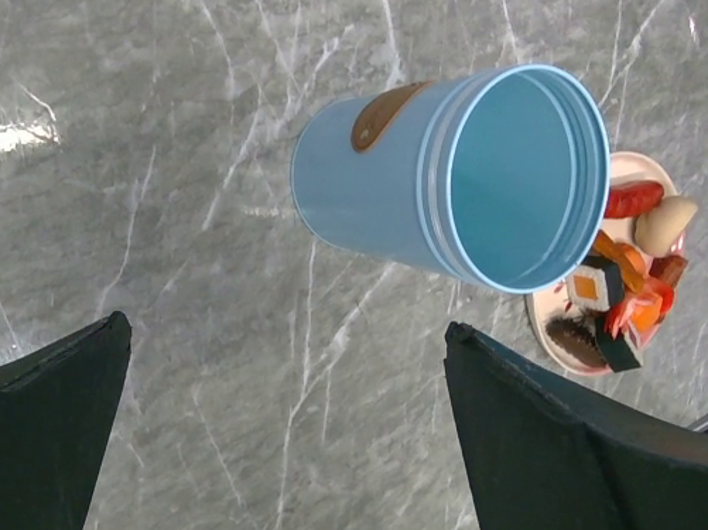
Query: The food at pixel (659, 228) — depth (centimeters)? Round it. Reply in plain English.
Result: The distance between the lens and the food at pixel (659, 228) is 49 cm.
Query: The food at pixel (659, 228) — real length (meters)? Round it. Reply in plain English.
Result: The longest visible dimension of the food at pixel (659, 228) is 0.05 m.
